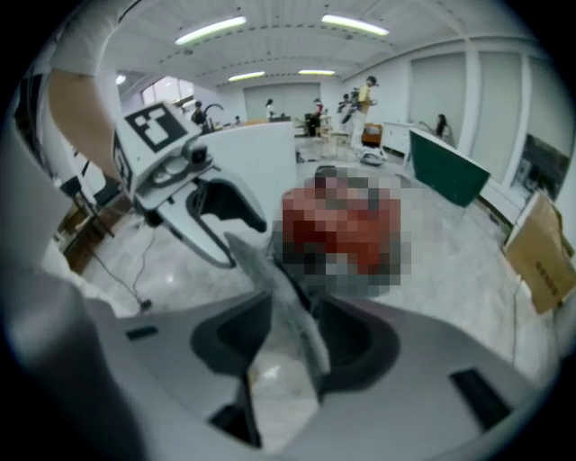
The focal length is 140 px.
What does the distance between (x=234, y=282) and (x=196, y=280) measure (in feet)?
0.691

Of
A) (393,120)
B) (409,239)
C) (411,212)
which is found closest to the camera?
(409,239)

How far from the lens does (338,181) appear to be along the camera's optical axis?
0.213 meters

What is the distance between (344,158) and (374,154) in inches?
21.25

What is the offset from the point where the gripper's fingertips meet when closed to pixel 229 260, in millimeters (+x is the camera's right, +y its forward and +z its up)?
(-57, 23, 18)

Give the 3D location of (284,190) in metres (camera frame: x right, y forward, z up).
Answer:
(-0.038, 0.707, 0.192)

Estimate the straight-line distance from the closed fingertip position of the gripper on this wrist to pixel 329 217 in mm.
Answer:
106

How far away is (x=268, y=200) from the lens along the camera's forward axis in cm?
71.8

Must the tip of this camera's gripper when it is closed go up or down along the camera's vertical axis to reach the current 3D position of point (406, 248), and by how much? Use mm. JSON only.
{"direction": "down", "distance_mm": 70}

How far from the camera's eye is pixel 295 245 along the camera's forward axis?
19.1 cm

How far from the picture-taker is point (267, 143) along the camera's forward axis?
532mm

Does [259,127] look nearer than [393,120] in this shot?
Yes

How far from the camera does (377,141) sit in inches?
131.12

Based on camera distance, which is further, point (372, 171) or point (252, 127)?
point (372, 171)

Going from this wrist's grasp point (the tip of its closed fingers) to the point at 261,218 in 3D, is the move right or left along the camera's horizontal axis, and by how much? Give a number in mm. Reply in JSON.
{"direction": "left", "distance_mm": 34}

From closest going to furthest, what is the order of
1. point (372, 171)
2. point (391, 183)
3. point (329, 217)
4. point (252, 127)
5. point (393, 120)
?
point (329, 217)
point (252, 127)
point (391, 183)
point (372, 171)
point (393, 120)

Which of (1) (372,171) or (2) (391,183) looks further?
(1) (372,171)

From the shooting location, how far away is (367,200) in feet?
0.599

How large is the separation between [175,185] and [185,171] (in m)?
0.018

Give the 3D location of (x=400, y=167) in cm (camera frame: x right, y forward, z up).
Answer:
(180.7, 178.1, 98.6)

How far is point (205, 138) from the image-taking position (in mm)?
457

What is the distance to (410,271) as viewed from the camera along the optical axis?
52.2 cm

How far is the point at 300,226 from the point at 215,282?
595 millimetres

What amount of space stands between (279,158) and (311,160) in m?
1.629

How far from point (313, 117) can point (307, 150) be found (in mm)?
3974

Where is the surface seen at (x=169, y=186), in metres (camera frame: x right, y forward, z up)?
(-0.125, 0.108, 0.041)

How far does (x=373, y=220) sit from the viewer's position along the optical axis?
0.171 m
